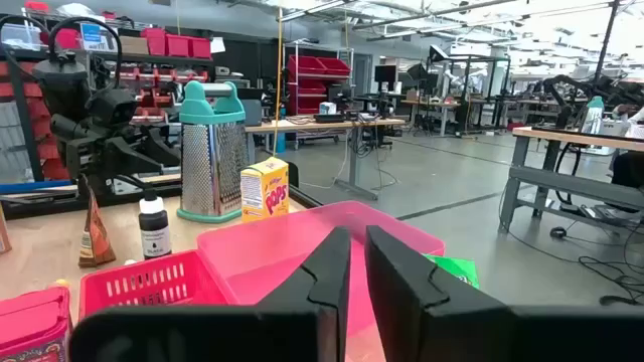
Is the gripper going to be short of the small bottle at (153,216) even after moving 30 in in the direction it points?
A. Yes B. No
B. No

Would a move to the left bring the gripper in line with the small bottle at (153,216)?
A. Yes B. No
A. Yes

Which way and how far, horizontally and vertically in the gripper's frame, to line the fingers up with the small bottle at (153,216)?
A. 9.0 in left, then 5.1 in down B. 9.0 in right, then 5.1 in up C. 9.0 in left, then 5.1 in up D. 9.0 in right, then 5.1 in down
A. 9.0 in left, then 5.1 in down

